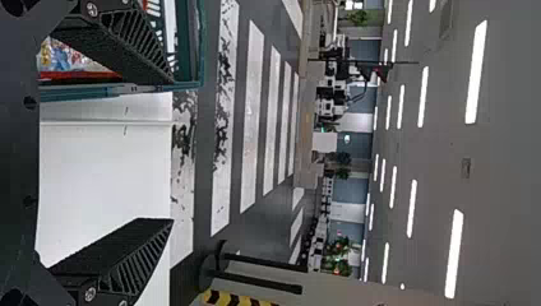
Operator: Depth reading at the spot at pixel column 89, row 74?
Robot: 0.35 meters
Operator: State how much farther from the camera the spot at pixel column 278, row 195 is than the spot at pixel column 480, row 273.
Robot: 2.27 meters
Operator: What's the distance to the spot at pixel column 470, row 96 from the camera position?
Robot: 3.58 meters
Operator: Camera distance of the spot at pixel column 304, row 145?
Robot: 7.16 meters
